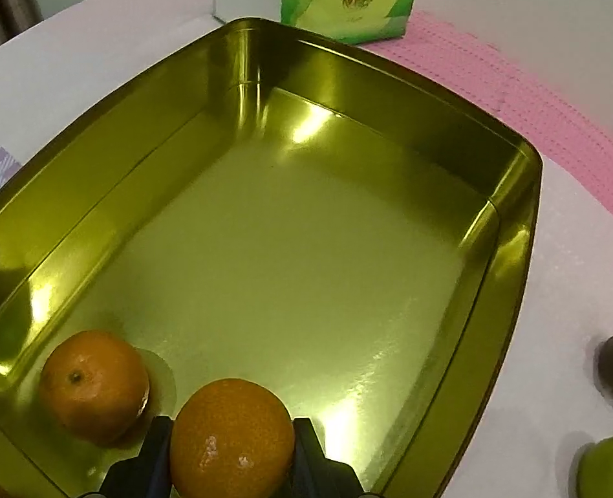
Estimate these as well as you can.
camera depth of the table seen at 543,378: 160 mm.
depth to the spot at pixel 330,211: 187 mm.
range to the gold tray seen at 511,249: 153 mm.
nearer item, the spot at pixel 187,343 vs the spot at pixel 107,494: The spot at pixel 107,494.
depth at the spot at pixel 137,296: 152 mm.
